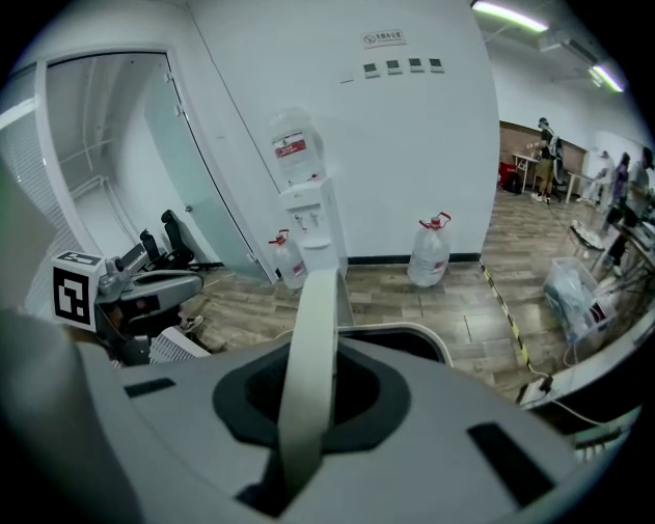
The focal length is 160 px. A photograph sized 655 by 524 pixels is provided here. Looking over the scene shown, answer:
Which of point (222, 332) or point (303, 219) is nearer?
point (303, 219)

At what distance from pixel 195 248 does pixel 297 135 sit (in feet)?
7.647

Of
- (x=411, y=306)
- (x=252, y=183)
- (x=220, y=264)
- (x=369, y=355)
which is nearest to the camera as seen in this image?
(x=369, y=355)

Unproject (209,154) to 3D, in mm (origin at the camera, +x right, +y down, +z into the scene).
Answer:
(-821, -756, 802)

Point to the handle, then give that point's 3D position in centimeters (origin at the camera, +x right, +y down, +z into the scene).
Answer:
[310,354], at (-0.8, 4.6, 7.2)

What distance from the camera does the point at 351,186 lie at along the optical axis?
1.009 meters

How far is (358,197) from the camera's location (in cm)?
105.0

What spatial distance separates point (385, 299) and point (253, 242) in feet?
3.753

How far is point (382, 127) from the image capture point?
0.719 meters

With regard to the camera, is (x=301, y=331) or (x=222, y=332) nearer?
(x=301, y=331)

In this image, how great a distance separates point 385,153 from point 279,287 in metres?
1.356

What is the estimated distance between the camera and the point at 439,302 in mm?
929

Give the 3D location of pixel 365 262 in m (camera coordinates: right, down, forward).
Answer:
(0.343, 0.000, 1.382)

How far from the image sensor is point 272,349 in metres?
0.076

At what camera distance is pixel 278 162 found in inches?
31.98

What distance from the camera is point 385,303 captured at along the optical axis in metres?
1.049

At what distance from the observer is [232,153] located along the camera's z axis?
94.0 cm

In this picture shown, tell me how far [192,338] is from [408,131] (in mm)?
1952
